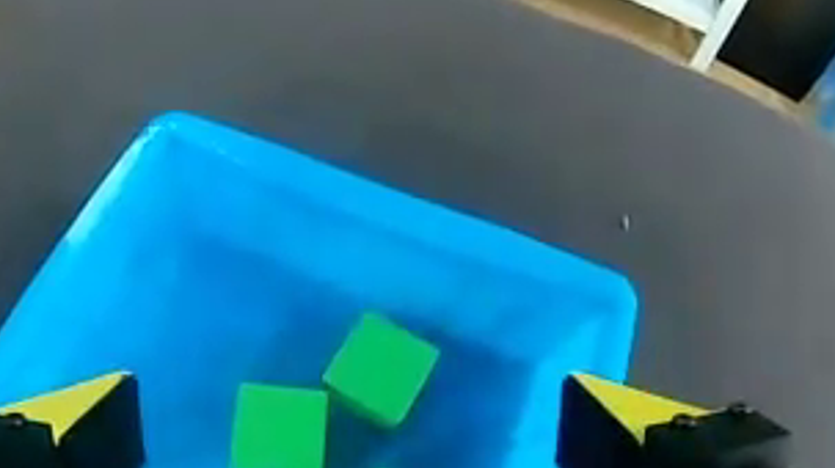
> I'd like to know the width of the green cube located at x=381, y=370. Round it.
3 centimeters
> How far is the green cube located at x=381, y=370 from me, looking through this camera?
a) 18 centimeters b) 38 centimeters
a
